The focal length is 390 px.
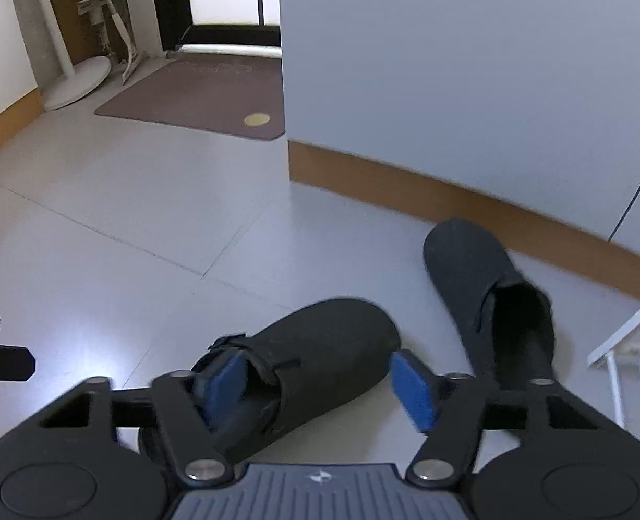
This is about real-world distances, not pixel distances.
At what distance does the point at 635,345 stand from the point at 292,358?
40.5cm

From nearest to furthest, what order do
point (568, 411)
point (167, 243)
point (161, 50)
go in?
point (568, 411) < point (167, 243) < point (161, 50)

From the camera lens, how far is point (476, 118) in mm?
371

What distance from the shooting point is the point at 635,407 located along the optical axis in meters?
0.321

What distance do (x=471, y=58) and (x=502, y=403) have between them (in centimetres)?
36.0

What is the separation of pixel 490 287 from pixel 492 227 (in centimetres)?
14.7

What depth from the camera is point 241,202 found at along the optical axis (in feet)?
1.845

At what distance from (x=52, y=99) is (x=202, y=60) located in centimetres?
47.5

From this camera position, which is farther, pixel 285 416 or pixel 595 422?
pixel 285 416

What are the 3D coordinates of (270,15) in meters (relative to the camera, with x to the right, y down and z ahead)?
(-0.131, -0.643, 0.871)

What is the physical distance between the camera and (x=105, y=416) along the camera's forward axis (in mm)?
65

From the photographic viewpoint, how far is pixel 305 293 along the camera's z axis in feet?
1.482

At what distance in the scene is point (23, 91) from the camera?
75.9 centimetres

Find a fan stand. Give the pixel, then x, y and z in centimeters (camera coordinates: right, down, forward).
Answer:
[75,73], at (-75.9, -58.0, 92.6)

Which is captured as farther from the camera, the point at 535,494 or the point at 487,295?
the point at 487,295

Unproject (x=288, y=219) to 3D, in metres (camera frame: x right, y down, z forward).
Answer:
(-0.044, -0.055, 0.532)

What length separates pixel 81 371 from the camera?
15.19 inches

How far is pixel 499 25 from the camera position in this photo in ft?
0.941
